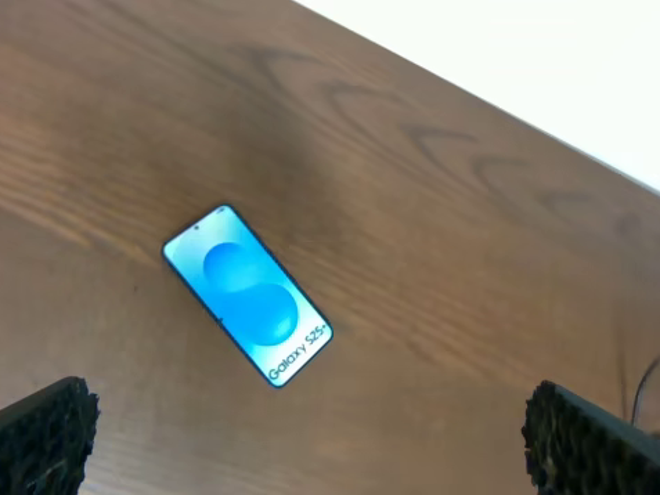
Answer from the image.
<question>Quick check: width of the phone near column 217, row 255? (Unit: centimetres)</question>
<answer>Roughly 7.3 centimetres.</answer>
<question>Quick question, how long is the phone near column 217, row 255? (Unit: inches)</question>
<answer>6.1 inches or so.</answer>
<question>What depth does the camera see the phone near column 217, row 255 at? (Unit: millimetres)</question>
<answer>Close to 392 millimetres.</answer>
